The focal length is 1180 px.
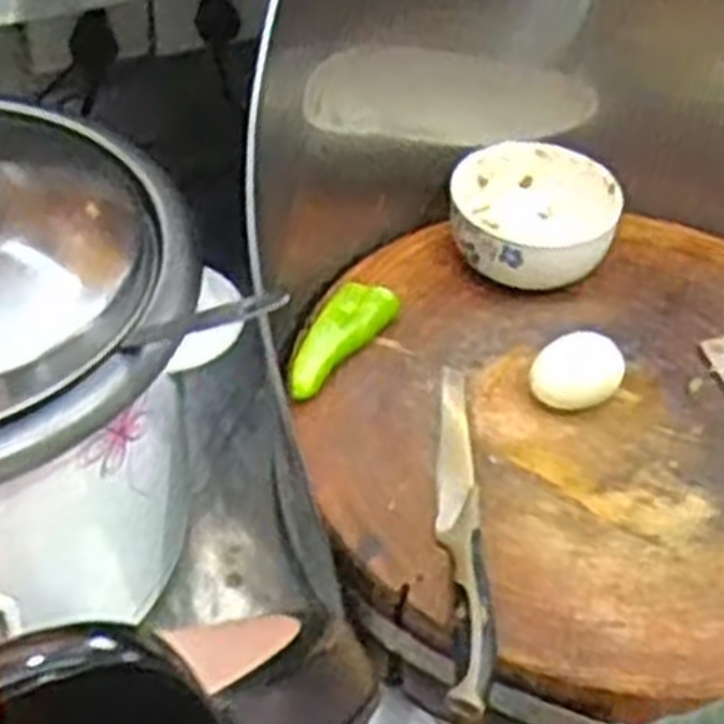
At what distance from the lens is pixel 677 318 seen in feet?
2.45

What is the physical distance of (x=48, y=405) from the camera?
19.35 inches

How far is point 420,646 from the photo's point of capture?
0.61 meters

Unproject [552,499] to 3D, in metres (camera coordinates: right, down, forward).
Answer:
(0.103, 0.074, 0.652)

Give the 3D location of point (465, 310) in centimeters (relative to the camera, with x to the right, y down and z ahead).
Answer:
(6.4, -3.2, 74.4)

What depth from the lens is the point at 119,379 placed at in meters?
0.50

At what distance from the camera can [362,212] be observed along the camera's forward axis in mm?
832

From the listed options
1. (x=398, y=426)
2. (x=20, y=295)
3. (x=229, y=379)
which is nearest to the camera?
(x=20, y=295)

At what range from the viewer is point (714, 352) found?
2.380 ft

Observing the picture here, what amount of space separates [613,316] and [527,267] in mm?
65

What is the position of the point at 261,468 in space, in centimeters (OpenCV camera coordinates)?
(-6.4, 6.7, 75.1)

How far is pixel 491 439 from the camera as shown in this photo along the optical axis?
675 millimetres

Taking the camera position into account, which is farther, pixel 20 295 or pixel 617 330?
pixel 617 330

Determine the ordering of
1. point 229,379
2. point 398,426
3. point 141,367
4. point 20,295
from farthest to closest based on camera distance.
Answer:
point 229,379, point 398,426, point 20,295, point 141,367

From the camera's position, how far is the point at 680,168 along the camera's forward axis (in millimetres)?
852

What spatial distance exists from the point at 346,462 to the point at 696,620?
0.641ft

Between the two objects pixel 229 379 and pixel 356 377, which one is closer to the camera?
pixel 356 377

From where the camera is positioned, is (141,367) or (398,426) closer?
(141,367)

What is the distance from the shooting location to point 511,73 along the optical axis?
34.38 inches

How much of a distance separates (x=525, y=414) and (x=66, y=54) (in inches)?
16.20

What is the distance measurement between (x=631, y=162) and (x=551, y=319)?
0.17 metres

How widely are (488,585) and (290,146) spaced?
0.35 meters

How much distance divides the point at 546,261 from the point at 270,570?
0.823ft
